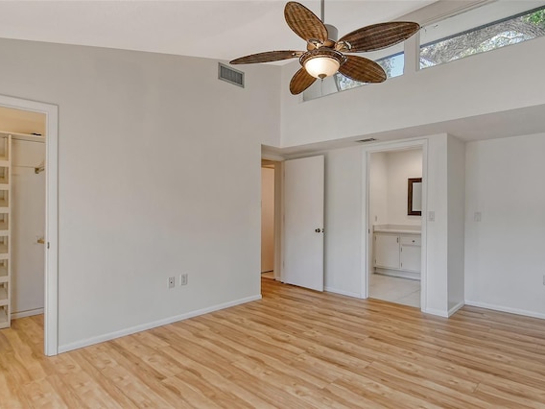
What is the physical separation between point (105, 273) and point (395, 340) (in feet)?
9.44

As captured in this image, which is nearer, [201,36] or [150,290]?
[201,36]

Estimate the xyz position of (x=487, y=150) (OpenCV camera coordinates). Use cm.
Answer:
(277, -70, 413)

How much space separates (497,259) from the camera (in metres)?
4.08

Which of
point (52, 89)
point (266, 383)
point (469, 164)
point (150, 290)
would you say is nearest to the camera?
point (266, 383)

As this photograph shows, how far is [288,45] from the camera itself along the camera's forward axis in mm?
3063

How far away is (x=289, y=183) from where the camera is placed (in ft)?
17.9

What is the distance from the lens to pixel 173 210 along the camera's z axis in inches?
145

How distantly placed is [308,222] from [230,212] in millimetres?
1437

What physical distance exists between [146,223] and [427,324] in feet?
10.6

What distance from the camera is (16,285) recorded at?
3.82m

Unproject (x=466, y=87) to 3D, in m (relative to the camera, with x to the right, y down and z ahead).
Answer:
(1.90, -1.14, 3.14)

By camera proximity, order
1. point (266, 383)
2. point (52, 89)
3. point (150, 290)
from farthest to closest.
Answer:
1. point (150, 290)
2. point (52, 89)
3. point (266, 383)

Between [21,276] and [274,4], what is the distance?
401cm

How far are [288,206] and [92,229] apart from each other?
3.09 metres

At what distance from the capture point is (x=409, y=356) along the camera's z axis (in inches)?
109

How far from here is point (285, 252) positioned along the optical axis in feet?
18.2

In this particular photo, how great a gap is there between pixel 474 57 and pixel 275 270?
4.19m

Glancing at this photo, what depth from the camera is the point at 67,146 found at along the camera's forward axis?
296cm

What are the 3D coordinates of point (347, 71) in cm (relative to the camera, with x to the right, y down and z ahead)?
(53, -94, 230)

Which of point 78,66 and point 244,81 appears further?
point 244,81

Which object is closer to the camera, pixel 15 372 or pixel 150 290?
pixel 15 372

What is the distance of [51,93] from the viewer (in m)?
2.89
